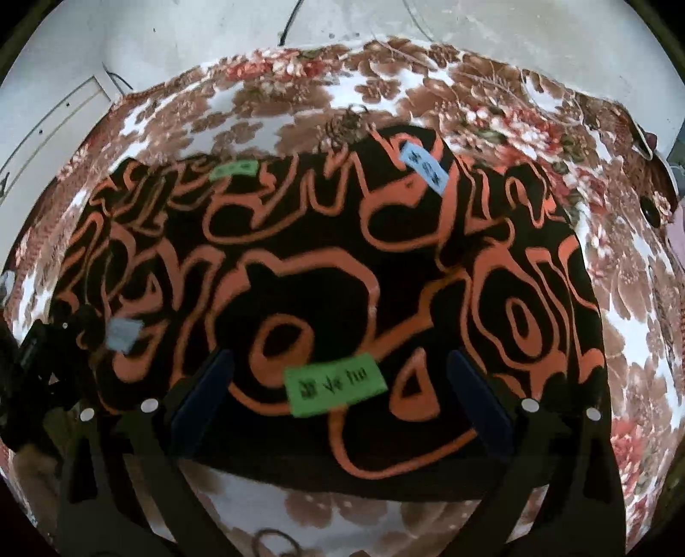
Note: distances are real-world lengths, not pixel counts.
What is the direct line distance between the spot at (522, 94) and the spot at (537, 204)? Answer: Best guess: 17.6 inches.
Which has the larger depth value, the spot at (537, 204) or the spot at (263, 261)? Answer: The spot at (537, 204) is farther.
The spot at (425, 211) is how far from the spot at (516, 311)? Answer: It comes to 3.9 inches.
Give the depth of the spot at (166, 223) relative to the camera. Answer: I'd say 7.5 inches.
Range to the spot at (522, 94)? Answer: 14.9 inches, roughly.
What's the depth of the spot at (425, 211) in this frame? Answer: It's about 7.4 inches away.
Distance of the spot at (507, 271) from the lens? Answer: Depth: 6.5 inches.
